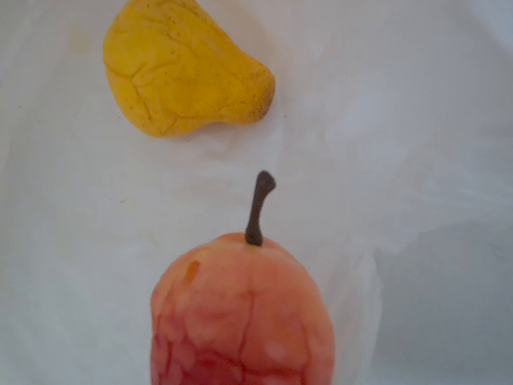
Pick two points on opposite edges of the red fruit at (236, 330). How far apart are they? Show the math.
True span ≈ 4.3 cm
Edges: (153, 333), (332, 328)
Apparent span = √((332 - 153)² + (333 - 328)²) = 179 px
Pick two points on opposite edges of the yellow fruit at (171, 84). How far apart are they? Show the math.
True span ≈ 6.0 cm
Edges: (134, 125), (222, 30)
Apparent span = √((222 - 134)² + (125 - 30)²) = 129 px
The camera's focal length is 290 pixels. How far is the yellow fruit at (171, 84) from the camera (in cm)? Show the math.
Depth = focal length · true span / apparent span = 290 · 6.0 / 129 = 13.5 cm
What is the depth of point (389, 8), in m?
0.154
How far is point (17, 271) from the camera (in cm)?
22.2
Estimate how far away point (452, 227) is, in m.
0.128
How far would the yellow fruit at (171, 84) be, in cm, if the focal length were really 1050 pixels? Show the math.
Depth = focal length · true span / apparent span = 1050 · 6.0 / 129 = 48.8 cm
